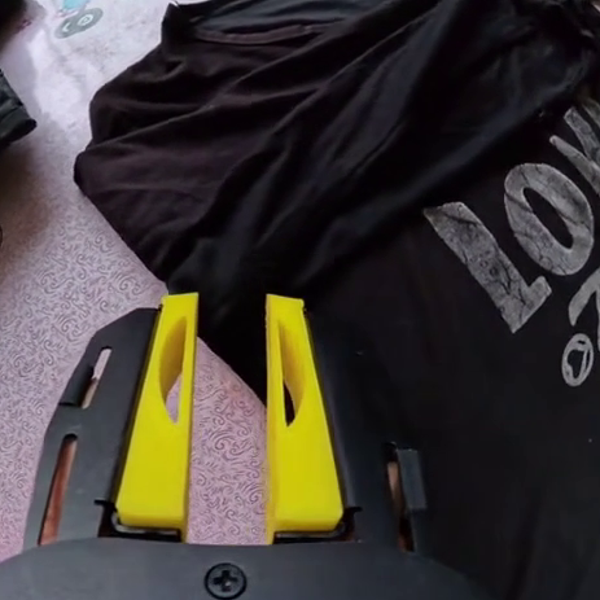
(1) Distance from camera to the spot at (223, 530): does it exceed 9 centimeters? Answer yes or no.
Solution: yes
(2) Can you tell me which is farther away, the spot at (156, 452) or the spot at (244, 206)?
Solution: the spot at (244, 206)
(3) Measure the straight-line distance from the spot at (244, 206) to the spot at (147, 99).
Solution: 12.4 centimeters
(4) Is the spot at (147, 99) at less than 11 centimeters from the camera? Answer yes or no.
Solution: no
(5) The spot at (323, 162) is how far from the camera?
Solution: 24.6 centimeters
